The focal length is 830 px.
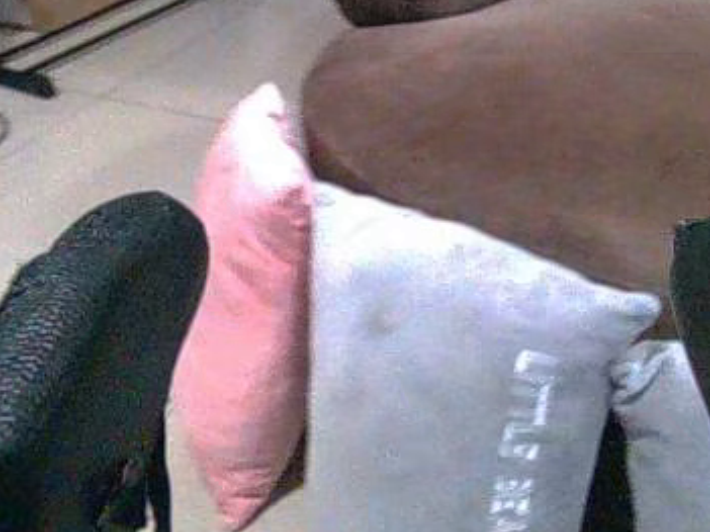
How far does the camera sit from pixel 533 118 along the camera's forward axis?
2.128 feet

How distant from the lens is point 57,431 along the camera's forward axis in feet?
0.216

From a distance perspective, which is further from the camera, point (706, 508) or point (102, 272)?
point (706, 508)

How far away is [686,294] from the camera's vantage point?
100 mm

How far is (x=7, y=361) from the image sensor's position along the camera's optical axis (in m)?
0.066

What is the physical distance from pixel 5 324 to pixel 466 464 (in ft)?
1.634

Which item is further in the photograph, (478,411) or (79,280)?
(478,411)

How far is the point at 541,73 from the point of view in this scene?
2.263 feet

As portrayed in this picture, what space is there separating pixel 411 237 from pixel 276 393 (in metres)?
0.286

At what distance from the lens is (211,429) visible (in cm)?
83.7

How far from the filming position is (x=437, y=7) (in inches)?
35.04

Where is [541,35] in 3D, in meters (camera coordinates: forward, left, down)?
(0.764, -0.176, -0.218)

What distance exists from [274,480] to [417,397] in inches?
14.25

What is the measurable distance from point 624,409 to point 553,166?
0.187 metres

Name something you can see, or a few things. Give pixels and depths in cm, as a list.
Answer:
- grey pillow (460, 448): 54.1 cm

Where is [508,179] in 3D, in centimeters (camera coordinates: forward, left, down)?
(61.9, -11.5, -6.6)

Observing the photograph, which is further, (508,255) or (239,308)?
(239,308)

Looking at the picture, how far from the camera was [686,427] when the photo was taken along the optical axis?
50.2 cm
